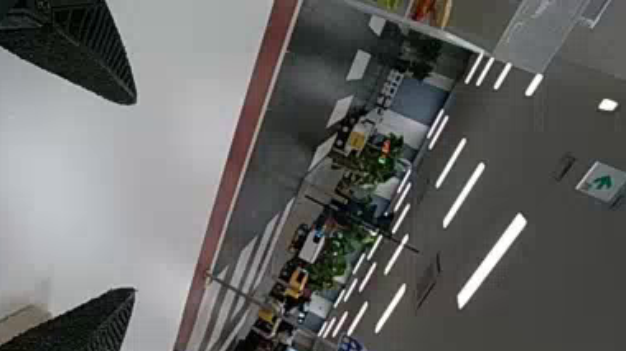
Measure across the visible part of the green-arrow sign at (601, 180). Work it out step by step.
True span ≈ 23.7 cm
Endpoints: (595, 198), (608, 166)
Apparent span = √((608 − 595)² + (198 − 166)²) = 35 px
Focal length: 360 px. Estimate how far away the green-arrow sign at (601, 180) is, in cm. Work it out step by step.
Distance = focal length × true span / apparent span = 360 × 23.7 / 35 = 243.8 cm
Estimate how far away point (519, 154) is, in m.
4.427
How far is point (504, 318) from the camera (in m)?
3.200
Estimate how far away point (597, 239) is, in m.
2.610
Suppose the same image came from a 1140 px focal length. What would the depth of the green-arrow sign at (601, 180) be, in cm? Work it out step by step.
Distance = focal length × true span / apparent span = 1140 × 23.7 / 35 = 771.9 cm
